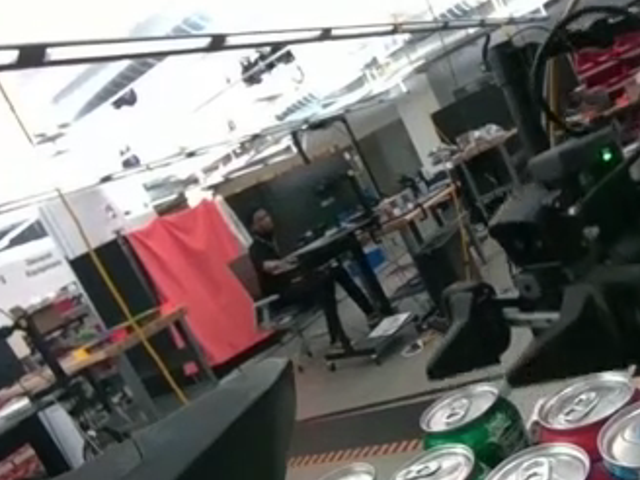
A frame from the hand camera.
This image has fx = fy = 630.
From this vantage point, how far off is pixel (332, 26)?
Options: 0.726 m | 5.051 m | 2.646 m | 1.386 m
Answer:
5.051 m
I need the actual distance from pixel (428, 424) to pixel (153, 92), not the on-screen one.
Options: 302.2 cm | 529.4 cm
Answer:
529.4 cm
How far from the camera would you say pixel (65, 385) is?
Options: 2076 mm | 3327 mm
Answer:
3327 mm
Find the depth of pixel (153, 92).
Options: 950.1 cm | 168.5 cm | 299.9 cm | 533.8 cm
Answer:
533.8 cm
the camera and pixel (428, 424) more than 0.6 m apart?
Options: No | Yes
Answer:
No
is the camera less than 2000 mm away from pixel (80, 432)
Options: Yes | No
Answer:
No
